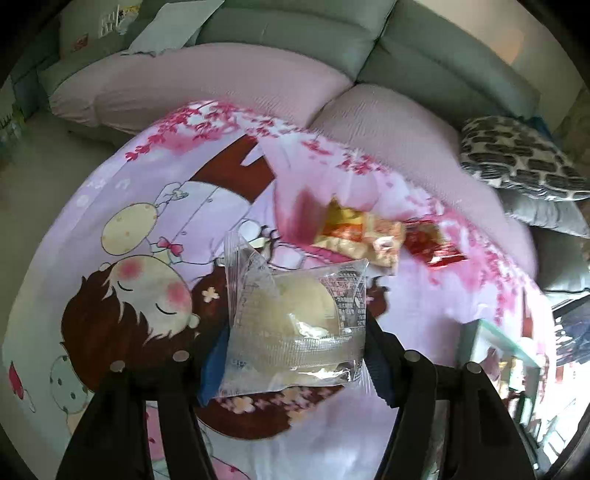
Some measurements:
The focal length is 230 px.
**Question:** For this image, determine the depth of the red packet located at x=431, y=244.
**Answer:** 22.3 centimeters

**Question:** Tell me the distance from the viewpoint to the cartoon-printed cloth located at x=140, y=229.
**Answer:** 18.7 centimeters

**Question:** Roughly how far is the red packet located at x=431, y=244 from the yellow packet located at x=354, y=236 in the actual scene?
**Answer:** 9.8 centimeters

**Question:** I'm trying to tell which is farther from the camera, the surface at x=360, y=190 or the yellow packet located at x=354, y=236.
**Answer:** the surface at x=360, y=190

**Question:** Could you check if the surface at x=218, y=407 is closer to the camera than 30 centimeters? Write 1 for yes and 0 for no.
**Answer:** 1

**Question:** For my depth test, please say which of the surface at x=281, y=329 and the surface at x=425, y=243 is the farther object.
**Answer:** the surface at x=425, y=243

